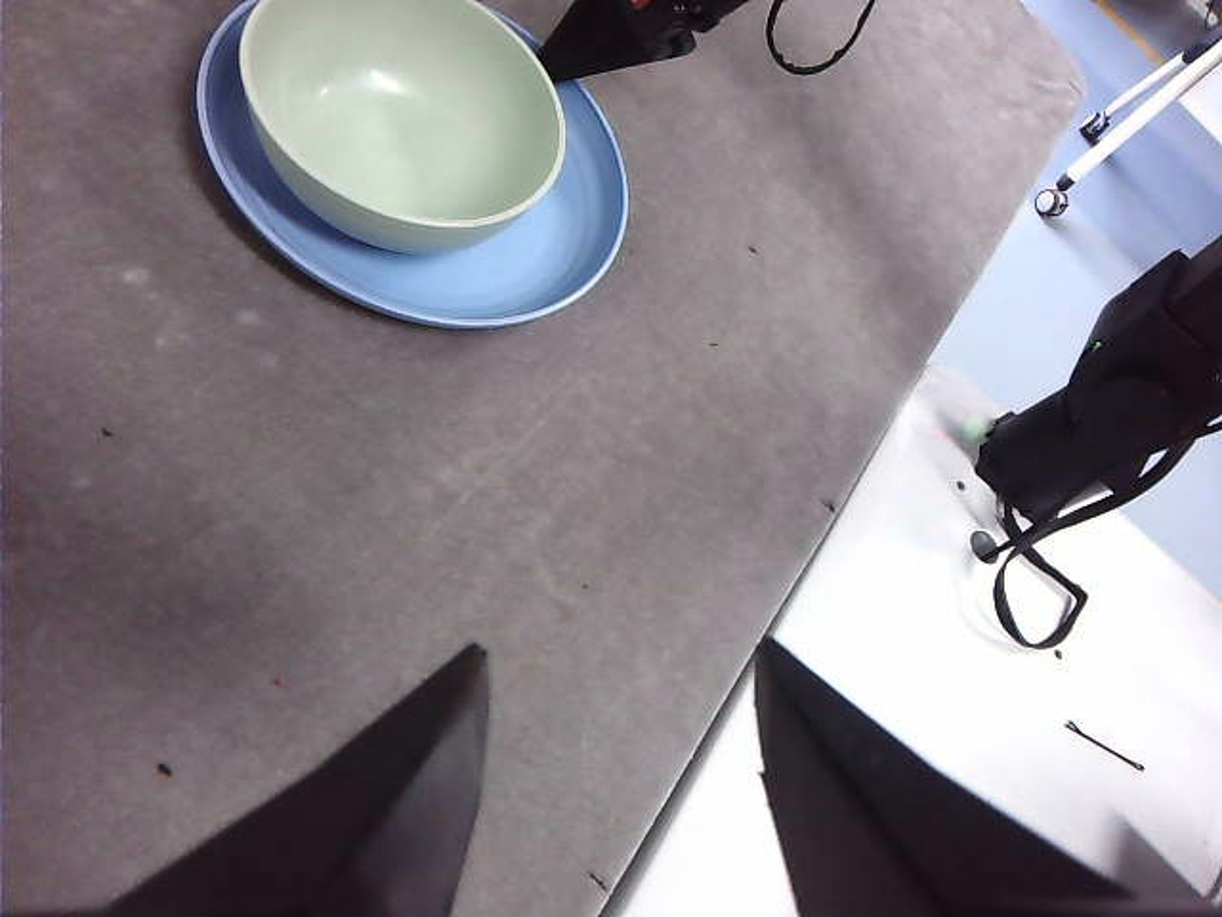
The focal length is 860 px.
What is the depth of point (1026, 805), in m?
0.44
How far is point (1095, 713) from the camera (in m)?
0.48
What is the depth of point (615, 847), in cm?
34.1
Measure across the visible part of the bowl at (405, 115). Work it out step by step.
Physical size ≈ 13.8 cm
Edge pixels: (254, 126), (564, 126)
Size in the image = 564 - 254 = 310 px
